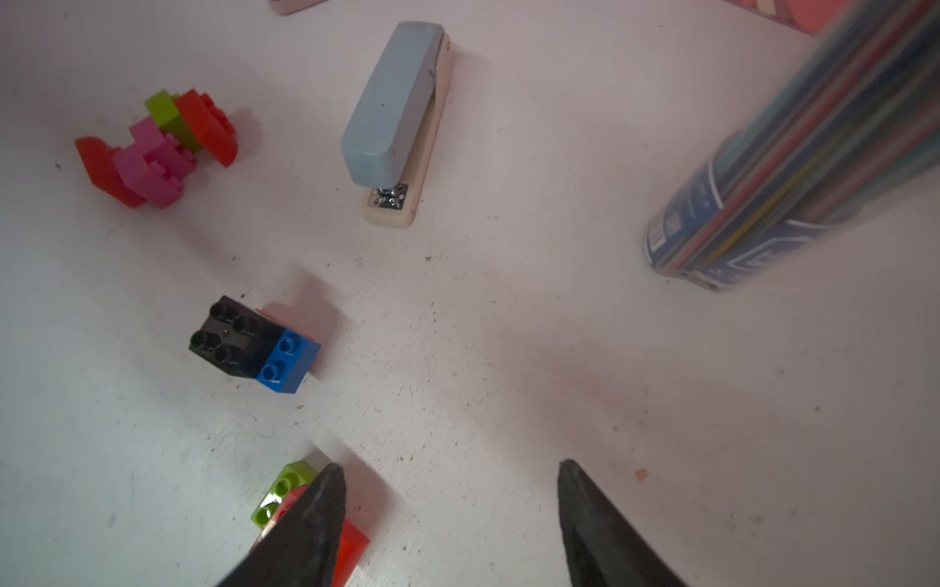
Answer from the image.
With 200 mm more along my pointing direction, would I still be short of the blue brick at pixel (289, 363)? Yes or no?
no
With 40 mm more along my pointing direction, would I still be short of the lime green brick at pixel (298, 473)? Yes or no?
yes
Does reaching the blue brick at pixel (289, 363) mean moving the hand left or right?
left
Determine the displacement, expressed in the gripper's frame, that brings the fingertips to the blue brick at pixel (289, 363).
97 mm left; 31 mm down; 90 mm forward
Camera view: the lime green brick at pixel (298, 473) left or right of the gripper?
left
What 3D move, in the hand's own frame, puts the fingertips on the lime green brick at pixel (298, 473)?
94 mm left; 88 mm down; 66 mm forward
